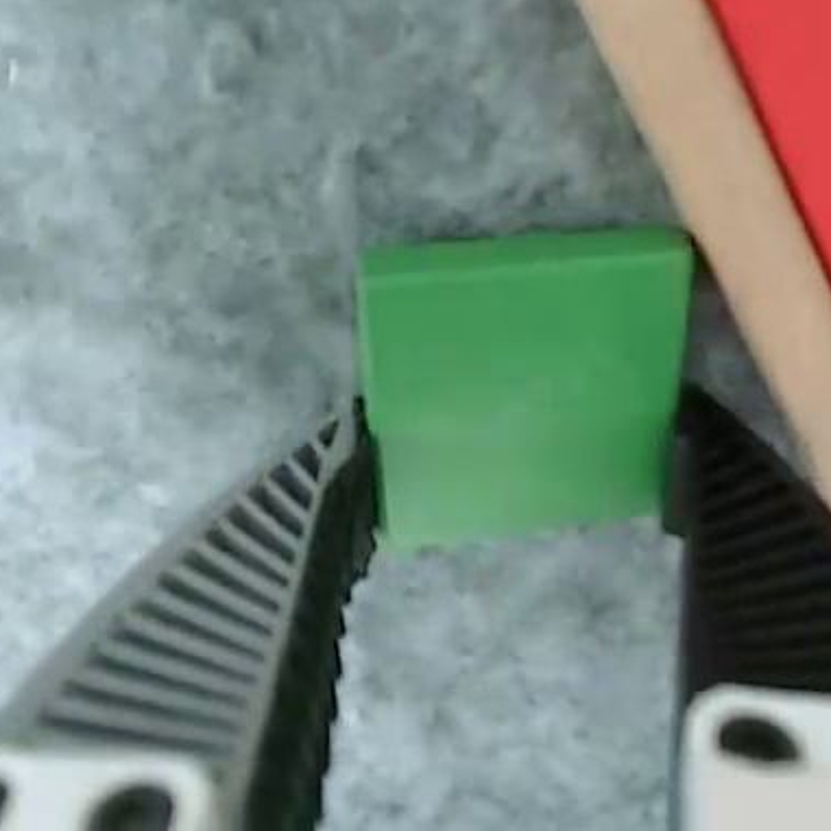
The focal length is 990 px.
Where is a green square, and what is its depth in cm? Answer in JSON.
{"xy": [522, 356], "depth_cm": 10.4}
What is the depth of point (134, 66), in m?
0.095
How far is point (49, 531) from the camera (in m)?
0.120
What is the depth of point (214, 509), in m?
0.099
